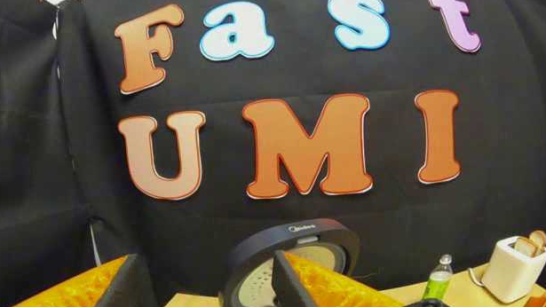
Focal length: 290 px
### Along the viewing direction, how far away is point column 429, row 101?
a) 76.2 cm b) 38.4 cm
a

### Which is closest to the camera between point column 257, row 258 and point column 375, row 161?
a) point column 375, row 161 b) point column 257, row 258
b

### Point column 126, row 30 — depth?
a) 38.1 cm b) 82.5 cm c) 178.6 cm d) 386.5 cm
b

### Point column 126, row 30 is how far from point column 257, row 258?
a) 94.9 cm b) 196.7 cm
a

